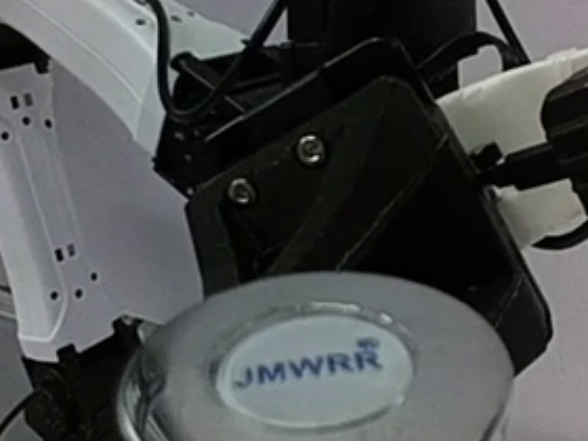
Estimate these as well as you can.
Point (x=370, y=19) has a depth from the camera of 24.7 centimeters.
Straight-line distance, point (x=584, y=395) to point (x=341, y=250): 60.1 centimeters.
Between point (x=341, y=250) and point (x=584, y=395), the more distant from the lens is point (x=584, y=395).
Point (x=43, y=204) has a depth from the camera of 45.7 centimeters.
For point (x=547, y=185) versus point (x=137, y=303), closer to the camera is point (x=547, y=185).
